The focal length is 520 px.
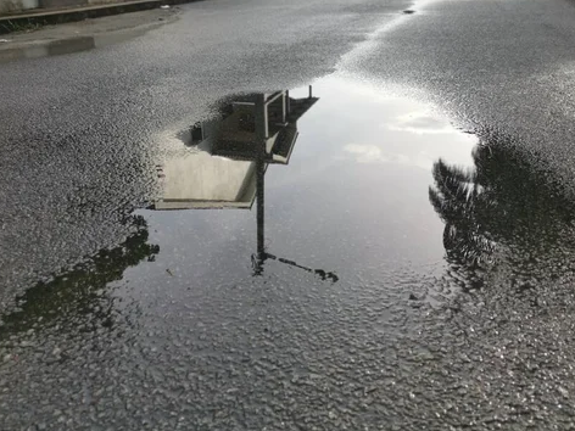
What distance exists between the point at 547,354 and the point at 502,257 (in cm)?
59

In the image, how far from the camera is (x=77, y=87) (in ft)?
17.0

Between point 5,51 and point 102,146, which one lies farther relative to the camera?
point 5,51

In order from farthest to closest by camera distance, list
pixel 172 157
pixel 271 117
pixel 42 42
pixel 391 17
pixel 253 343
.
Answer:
pixel 391 17 → pixel 42 42 → pixel 271 117 → pixel 172 157 → pixel 253 343

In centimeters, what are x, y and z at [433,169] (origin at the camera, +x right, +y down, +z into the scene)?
(85, -27, 299)

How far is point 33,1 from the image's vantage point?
10.9 metres

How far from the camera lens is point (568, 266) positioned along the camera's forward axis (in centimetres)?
200

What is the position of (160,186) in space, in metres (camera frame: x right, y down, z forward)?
(-0.69, -0.15, 2.85)

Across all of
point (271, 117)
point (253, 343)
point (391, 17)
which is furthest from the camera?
point (391, 17)

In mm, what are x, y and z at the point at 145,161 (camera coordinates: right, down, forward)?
(-856, -327, 3203)

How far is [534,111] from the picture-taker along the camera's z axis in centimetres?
401

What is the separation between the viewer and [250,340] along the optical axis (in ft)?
5.49

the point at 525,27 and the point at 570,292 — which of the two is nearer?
the point at 570,292

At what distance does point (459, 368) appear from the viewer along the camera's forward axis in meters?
1.52

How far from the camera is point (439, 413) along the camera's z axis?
1.37 meters

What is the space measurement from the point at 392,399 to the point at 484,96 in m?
3.73

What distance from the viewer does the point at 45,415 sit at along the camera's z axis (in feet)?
4.68

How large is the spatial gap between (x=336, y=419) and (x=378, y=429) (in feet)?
0.37

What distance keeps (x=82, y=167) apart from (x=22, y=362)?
5.64 ft

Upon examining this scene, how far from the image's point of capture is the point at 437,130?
3.69 meters

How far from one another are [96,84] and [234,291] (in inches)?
159

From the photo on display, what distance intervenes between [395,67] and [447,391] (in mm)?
4932

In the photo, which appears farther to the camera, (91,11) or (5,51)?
(91,11)
